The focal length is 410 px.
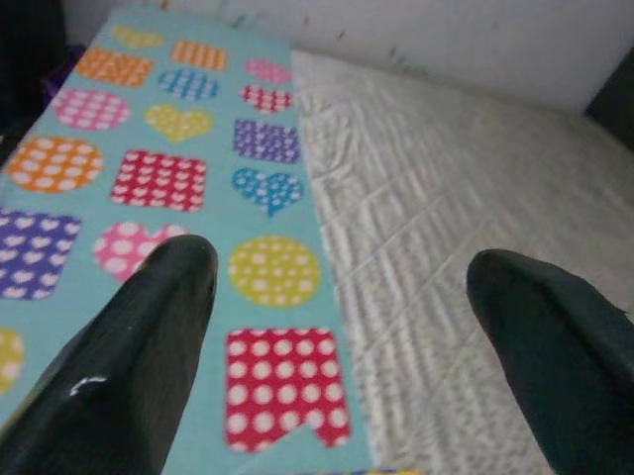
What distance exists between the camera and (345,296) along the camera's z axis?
574 mm

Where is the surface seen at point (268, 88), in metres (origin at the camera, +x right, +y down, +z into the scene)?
(-0.127, -0.357, 0.970)

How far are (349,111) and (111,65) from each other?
53.9 centimetres

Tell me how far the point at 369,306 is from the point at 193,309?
19.90 inches

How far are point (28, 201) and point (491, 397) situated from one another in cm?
66.7

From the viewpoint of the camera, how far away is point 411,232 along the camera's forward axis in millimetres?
723

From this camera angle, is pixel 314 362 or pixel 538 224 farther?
pixel 538 224

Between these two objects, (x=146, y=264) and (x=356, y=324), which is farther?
(x=356, y=324)

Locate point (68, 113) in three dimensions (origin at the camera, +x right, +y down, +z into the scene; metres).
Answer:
(-0.436, -0.213, 0.690)

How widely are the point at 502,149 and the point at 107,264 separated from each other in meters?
1.017

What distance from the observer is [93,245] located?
52.2 centimetres

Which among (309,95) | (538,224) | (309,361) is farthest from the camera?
(309,95)

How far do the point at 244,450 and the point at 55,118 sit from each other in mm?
616

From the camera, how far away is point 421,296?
614mm

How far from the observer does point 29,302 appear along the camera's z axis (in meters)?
0.446

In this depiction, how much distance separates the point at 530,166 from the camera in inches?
42.65

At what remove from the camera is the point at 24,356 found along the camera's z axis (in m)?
0.404

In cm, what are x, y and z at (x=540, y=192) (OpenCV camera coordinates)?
(53.7, -10.8, 98.5)

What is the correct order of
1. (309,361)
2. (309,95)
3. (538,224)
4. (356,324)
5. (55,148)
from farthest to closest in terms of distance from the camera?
(309,95), (538,224), (55,148), (356,324), (309,361)

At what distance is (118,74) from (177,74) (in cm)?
12.2

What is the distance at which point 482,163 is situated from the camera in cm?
101.0

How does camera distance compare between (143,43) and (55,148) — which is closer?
(55,148)

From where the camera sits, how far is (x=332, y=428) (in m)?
0.433
